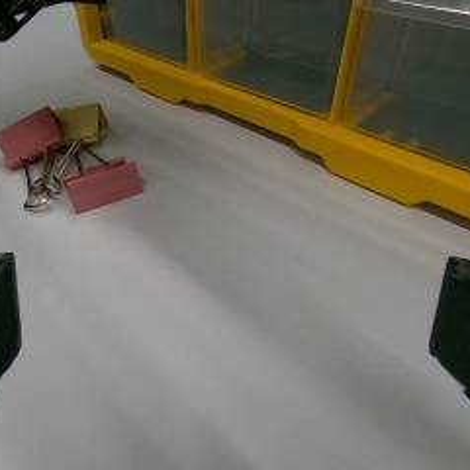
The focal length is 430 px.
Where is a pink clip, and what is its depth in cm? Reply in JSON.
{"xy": [30, 136], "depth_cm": 27.8}
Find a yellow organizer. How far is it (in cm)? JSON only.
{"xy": [433, 93], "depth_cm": 20.7}
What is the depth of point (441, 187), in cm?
21.4
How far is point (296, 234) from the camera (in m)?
0.223
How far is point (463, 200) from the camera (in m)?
0.209
